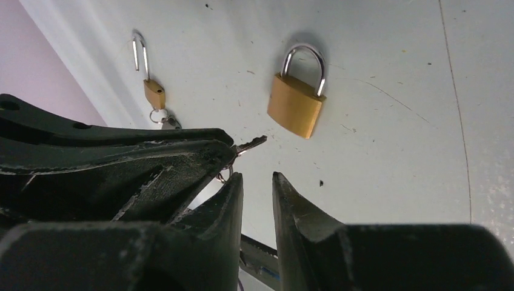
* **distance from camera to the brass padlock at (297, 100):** 15.9cm
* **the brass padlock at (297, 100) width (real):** 3.5cm
